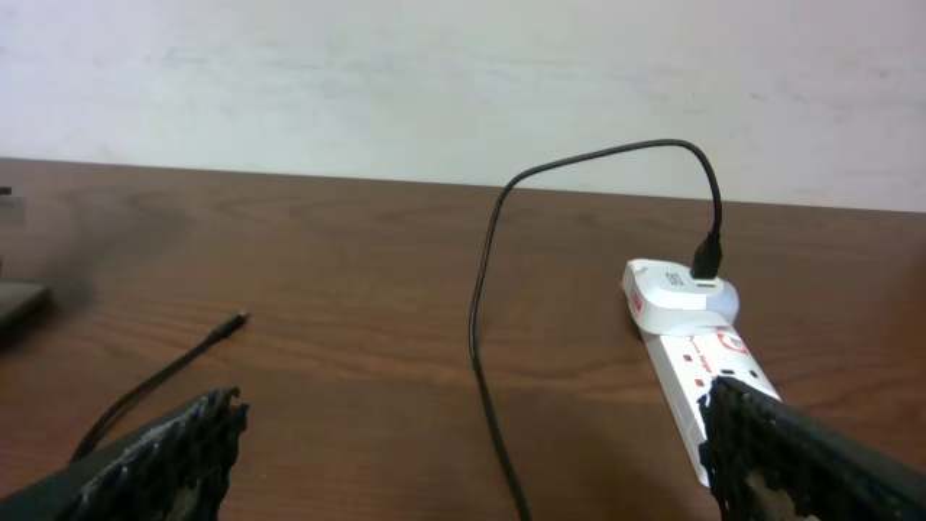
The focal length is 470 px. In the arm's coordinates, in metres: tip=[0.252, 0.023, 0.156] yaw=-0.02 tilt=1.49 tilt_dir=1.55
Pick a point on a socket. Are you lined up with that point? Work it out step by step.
Socket: pixel (695, 340)
Where the gripper would land if it went straight down: below the image
Gap right in the image ≈ 0.167 m
Gap up in the image ≈ 0.193 m
Image right, in the arm's axes = (cos(yaw), sin(yaw)) = (cos(-0.02), sin(-0.02)) = (1.000, -0.020)
Image up, in the arm's axes = (-sin(yaw), cos(yaw)) = (0.020, 1.000)
Move = gap right × image right + gap up × image up = 0.167 × (1.000, -0.020) + 0.193 × (0.020, 1.000) = (0.171, 0.190) m
New position = tip + move = (0.252, 0.023) + (0.171, 0.190) = (0.423, 0.213) m
Distance to move = √(0.171² + 0.190²) = 0.256 m
Lined up (within 0.02 m)? 0.256 ≥ 0.02, so no
